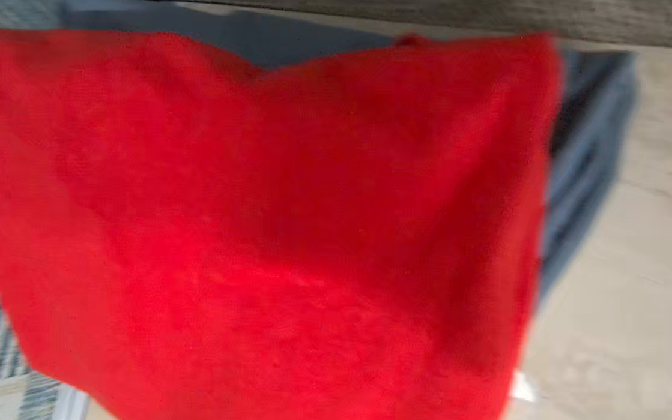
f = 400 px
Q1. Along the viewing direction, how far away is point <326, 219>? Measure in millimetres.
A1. Approximately 150 mm.

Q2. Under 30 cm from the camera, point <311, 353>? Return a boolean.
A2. True

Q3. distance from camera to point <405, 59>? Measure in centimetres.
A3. Roughly 15.2 cm.

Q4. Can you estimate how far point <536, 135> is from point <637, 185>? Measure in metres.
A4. Close to 0.150 m.

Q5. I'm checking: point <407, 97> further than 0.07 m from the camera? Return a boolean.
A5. True

